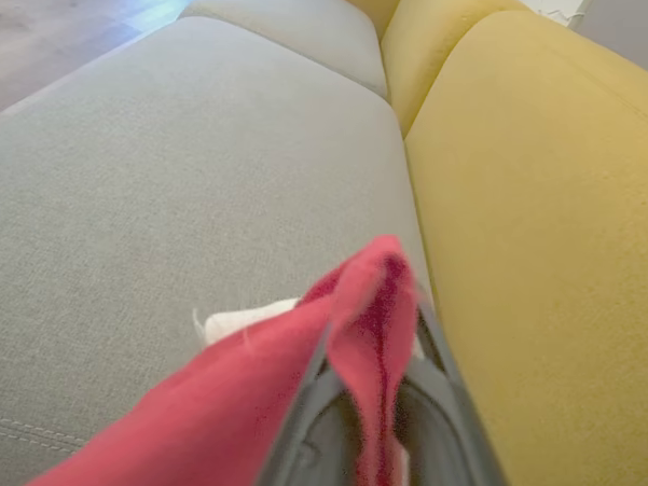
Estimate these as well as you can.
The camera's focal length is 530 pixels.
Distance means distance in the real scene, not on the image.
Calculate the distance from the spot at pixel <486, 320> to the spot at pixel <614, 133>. Approximately 240 mm
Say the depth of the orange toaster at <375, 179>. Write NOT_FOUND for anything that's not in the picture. NOT_FOUND
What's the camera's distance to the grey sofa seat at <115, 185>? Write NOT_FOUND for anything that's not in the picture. Approximately 545 mm
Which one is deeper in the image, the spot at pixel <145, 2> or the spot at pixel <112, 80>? The spot at pixel <145, 2>
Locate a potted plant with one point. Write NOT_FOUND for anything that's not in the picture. NOT_FOUND
